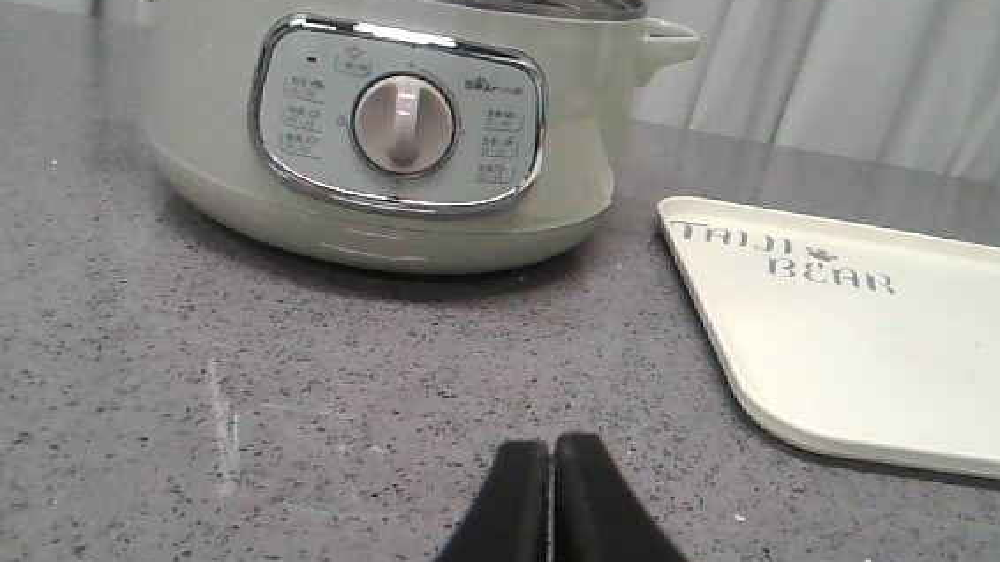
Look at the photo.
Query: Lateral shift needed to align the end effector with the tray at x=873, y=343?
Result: 17.1 centimetres to the right.
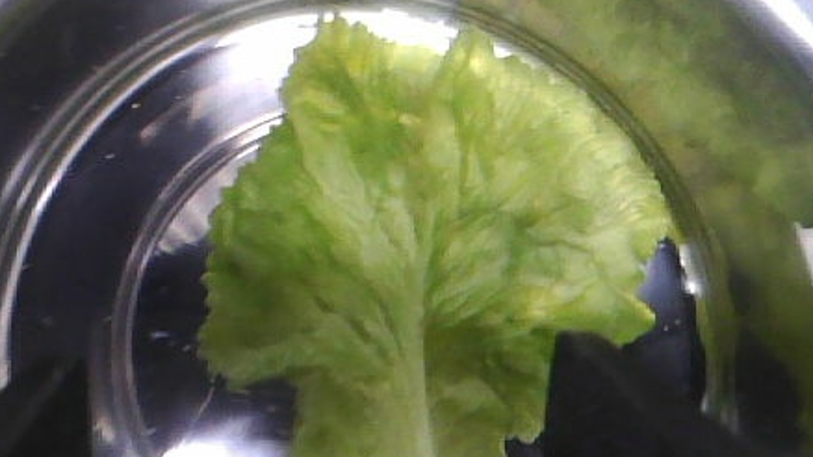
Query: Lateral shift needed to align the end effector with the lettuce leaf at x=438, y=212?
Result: 3.5 centimetres to the right.
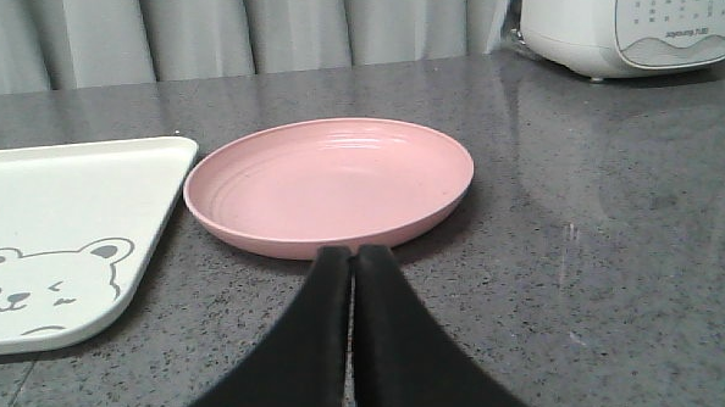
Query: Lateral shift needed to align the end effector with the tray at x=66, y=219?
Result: 19.9 centimetres to the left.
